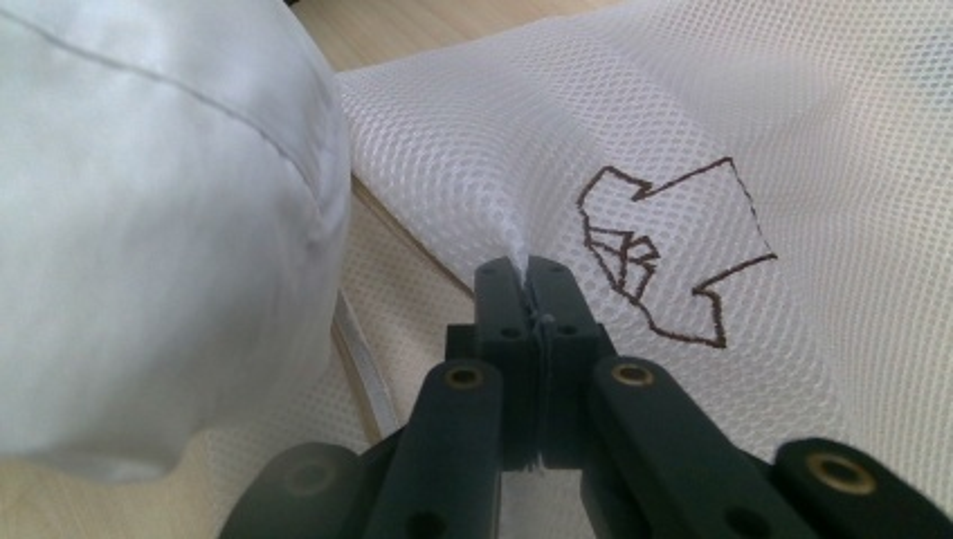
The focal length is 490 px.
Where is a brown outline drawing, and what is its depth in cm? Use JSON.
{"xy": [643, 241], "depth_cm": 18.0}
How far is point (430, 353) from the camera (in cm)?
16.6
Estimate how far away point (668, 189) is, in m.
0.188
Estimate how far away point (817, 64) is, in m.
0.226
